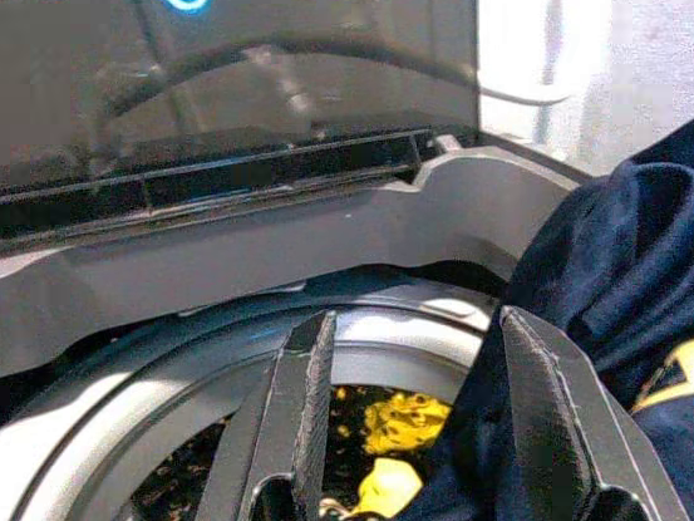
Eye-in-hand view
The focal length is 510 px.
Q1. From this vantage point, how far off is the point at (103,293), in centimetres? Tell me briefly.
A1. The point at (103,293) sits 33.3cm from the camera.

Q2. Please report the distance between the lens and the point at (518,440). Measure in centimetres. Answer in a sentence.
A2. The distance from the camera to the point at (518,440) is 9.4cm.

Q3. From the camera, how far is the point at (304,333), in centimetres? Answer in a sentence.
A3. The photo places the point at (304,333) at a depth of 9.6cm.

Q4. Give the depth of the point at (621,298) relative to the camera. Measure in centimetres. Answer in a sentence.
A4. The z-distance from the camera to the point at (621,298) is 21.3cm.

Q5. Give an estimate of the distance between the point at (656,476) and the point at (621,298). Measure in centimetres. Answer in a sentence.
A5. A string stretched from the point at (656,476) to the point at (621,298) would measure 16.6cm.

